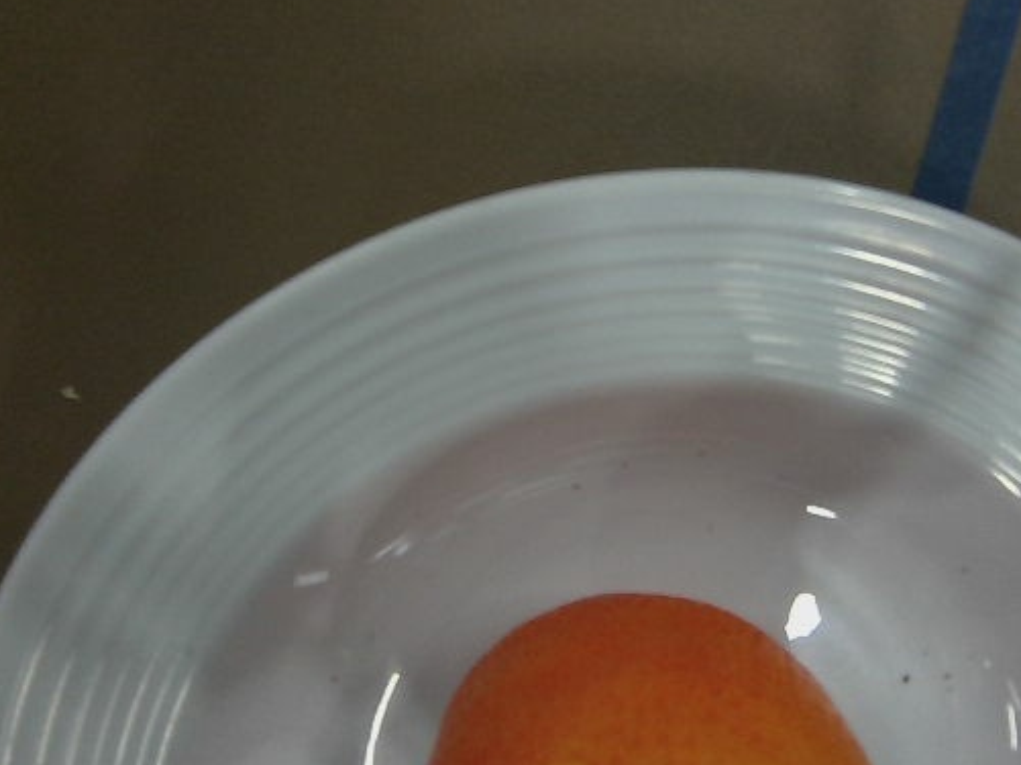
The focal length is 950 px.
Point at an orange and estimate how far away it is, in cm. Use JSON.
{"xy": [632, 721], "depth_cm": 11.6}
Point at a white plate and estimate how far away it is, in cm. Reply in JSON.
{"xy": [830, 411], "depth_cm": 13.9}
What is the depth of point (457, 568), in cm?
16.0
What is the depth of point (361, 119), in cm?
15.6
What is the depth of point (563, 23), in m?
0.156
